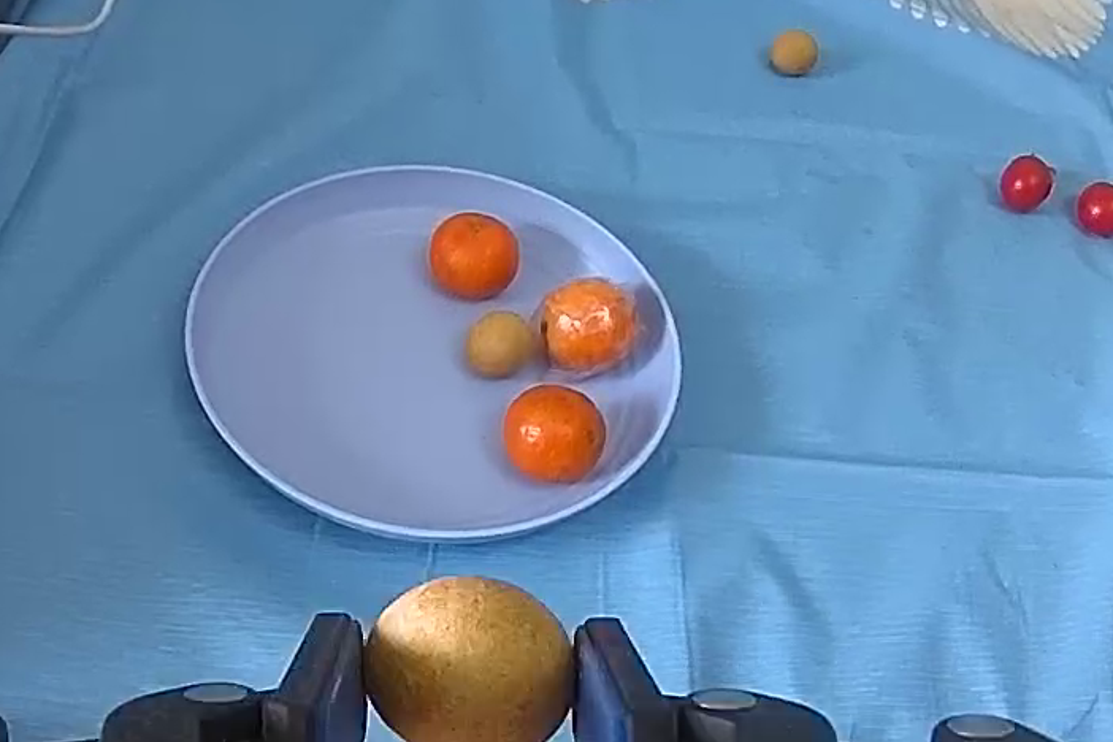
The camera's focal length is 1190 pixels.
### Turned a quarter turn counterclockwise, would the lone small tan fruit near (795,54) sit above the yellow-brown round fruit near (470,668) in the picture?
yes

### Would a leftward swipe starting at the yellow-brown round fruit near (470,668), as seen by the camera, head toward the lone small tan fruit near (795,54)?
no

### When painting this scene from back to front, would the lone small tan fruit near (795,54) be painted before the yellow-brown round fruit near (470,668)?
yes

